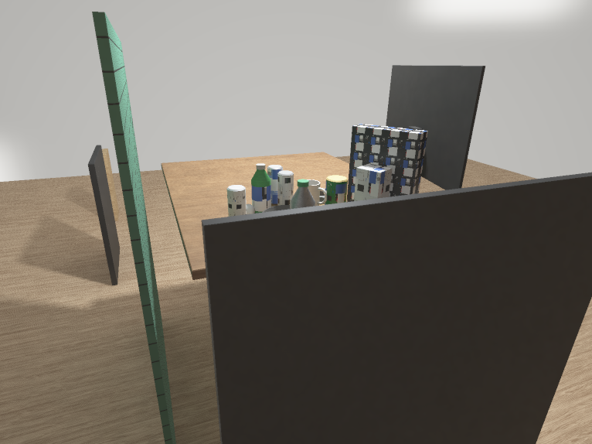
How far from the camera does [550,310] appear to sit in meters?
0.885

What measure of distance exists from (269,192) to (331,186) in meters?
0.210

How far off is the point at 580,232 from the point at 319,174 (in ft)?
3.570

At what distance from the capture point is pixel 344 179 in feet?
4.173

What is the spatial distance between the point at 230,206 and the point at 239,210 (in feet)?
0.090

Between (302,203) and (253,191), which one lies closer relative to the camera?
(302,203)

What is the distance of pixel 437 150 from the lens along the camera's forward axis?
1.147m

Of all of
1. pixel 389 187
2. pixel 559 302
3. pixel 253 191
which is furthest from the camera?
pixel 253 191

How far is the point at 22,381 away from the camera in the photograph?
1751 mm

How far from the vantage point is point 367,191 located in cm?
108.5

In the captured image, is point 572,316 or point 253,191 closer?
point 572,316

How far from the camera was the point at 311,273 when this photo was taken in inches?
22.95

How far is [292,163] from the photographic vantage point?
1.931 m

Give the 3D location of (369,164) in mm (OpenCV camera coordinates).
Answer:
(219, -172, 1126)

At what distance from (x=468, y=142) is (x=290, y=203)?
49.6 cm

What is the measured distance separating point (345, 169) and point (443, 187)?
0.766 m

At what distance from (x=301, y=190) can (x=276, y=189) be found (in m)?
0.363

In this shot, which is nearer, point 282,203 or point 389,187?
point 389,187

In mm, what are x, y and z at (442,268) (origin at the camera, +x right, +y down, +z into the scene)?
(268, 85, 691)

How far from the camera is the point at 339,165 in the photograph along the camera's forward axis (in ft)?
6.244

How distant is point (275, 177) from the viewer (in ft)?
4.287

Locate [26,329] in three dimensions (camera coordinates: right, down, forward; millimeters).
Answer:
(-1496, 598, 2091)

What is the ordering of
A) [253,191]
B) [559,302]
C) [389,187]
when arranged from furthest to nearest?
[253,191], [389,187], [559,302]
